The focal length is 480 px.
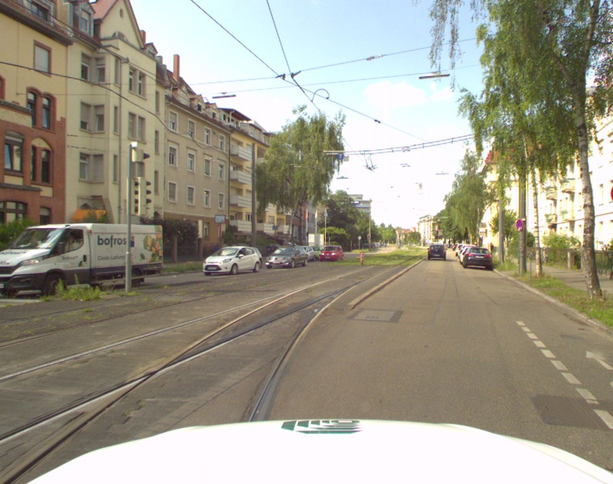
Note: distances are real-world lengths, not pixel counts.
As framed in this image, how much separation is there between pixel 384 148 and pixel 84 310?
19.0 m

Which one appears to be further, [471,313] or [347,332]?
[471,313]

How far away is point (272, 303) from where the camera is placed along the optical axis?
1198 centimetres

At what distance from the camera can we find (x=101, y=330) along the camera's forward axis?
322 inches

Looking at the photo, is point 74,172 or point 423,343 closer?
point 423,343

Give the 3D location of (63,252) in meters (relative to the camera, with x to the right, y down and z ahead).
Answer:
(-7.15, 0.29, 14.17)

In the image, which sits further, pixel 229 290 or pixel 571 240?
pixel 571 240

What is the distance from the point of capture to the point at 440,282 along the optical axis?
18.5 m

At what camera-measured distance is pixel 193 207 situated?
4698 cm

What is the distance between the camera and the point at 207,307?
36.2 ft

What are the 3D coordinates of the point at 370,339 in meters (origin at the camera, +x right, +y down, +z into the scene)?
(1.03, 1.54, 7.65)

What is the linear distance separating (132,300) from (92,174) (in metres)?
24.2

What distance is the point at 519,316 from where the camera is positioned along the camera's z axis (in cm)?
1045

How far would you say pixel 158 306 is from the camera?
11.3m

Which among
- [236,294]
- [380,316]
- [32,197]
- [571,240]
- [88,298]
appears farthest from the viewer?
[571,240]

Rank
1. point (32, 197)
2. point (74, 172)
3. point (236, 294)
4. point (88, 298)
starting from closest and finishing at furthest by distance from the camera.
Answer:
point (88, 298), point (236, 294), point (32, 197), point (74, 172)

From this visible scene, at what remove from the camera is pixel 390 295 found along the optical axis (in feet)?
45.4

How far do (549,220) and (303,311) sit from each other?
57.2 meters

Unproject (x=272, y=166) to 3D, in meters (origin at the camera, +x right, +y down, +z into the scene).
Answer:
(-3.13, -6.94, 44.23)

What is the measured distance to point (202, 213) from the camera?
4872 cm

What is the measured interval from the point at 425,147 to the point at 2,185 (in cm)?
2233

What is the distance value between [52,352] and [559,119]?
1306 centimetres

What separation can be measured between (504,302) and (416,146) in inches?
594
